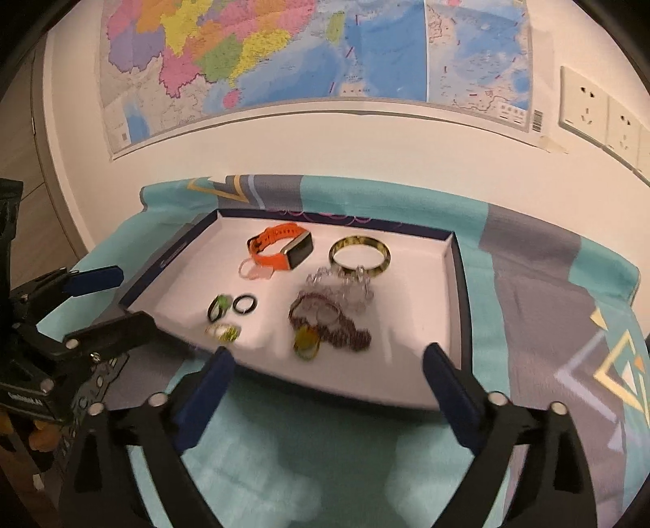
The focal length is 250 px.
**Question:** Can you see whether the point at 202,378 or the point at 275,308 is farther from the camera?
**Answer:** the point at 275,308

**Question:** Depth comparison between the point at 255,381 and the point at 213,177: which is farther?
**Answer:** the point at 213,177

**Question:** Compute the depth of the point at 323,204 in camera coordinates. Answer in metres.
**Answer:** 0.334 m

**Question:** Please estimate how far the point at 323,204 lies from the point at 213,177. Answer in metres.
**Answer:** 0.215 m

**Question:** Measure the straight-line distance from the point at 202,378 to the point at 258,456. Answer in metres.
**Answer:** 0.082 m

